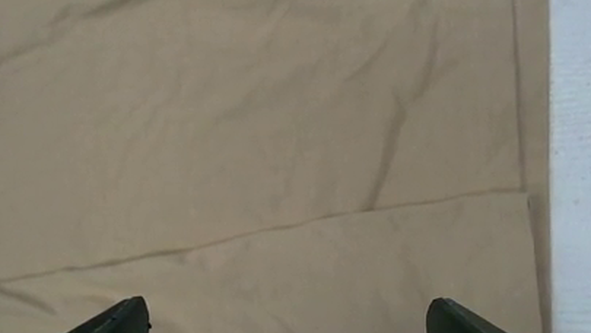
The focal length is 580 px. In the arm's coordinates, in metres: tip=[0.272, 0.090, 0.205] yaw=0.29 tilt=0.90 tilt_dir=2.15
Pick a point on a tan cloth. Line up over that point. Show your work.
Tan cloth: pixel (242, 60)
Going straight down, the gripper lands at: (404, 260)
Offset right in the image ≈ -0.099 m
Offset up in the image ≈ 0.122 m
Image right, in the arm's axes = (cos(yaw), sin(yaw)) = (cos(0.29), sin(0.29)) = (0.958, 0.286)
Image up, in the arm's axes = (-sin(yaw), cos(yaw)) = (-0.286, 0.958)
Move = offset right × image right + offset up × image up = -0.099 × (0.958, 0.286) + 0.122 × (-0.286, 0.958) = (-0.130, 0.089) m
Goal = tip + move = (0.272, 0.090) + (-0.130, 0.089) = (0.142, 0.179) m
Length of the move = √((-0.130)² + 0.089²) = 0.158 m
Lined up to begin with (within 0.02 m)? 0.158 ≥ 0.02, so no
